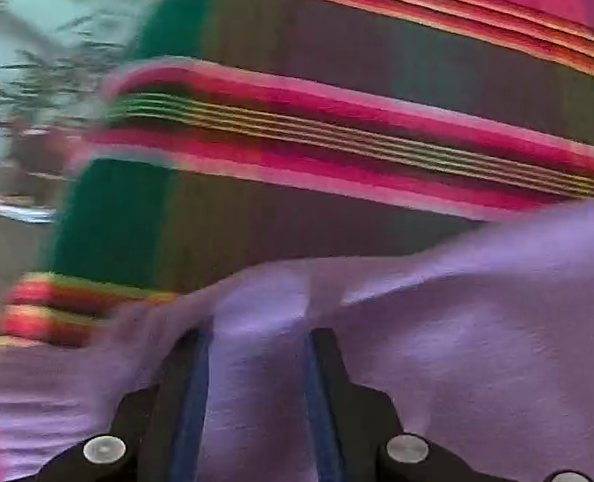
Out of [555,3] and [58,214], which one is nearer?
[58,214]

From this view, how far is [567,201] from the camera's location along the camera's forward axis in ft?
0.588

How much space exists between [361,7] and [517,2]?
0.255 ft

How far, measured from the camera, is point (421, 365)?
0.468 feet

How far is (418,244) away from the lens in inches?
6.53

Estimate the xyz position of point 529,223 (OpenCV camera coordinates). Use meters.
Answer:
(0.071, -0.004, 0.156)

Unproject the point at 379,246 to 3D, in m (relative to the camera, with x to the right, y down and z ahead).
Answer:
(0.025, 0.002, 0.164)

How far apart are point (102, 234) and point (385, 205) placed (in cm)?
8.6

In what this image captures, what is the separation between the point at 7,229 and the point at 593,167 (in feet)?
2.854

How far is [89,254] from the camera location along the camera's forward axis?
0.487ft

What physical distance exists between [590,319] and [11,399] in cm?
16.5

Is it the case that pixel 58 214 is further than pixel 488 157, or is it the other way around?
pixel 488 157

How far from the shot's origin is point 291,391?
0.130 meters

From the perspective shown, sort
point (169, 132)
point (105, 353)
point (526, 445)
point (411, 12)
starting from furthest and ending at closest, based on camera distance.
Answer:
point (411, 12) > point (169, 132) > point (526, 445) > point (105, 353)

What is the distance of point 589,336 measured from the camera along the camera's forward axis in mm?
153

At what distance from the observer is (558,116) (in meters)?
0.192

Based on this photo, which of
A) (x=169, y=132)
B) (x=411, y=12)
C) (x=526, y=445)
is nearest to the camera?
(x=526, y=445)

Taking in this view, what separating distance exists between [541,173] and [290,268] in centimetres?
10.6

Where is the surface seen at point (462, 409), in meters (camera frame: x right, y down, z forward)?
(0.046, 0.047, 0.141)

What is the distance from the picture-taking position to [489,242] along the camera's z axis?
153mm

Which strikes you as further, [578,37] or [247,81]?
[578,37]

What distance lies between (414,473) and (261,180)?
10.7 cm

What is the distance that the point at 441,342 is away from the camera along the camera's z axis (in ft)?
0.476
